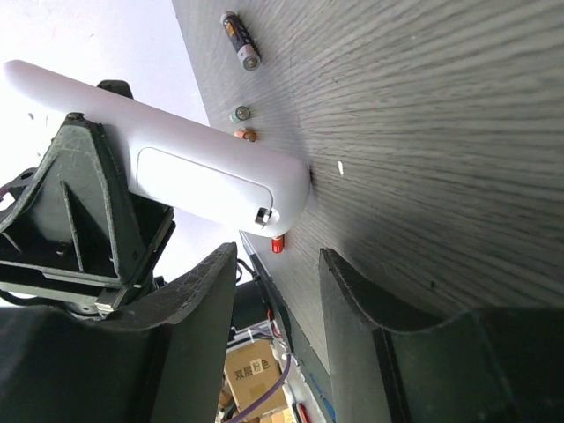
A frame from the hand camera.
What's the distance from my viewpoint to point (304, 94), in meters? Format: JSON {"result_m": 0.136}
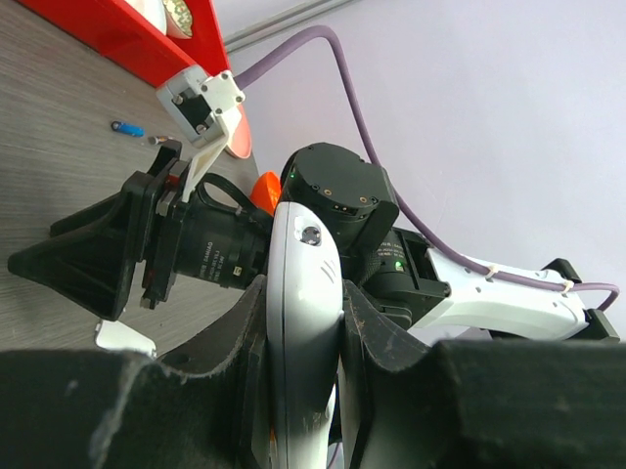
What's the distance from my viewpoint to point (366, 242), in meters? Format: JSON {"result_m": 0.248}
